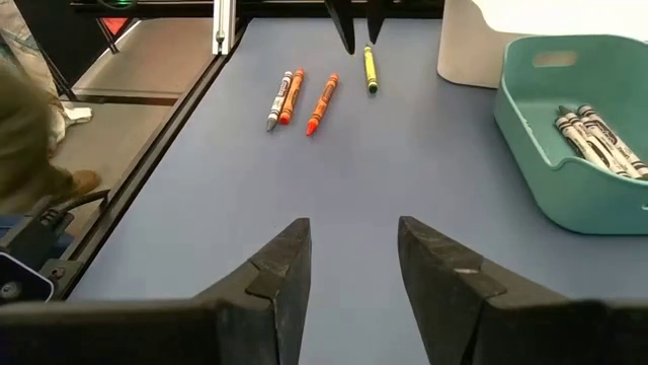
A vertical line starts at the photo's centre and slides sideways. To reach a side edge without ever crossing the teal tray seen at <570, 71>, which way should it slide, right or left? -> left
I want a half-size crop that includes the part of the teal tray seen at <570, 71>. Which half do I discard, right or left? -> left
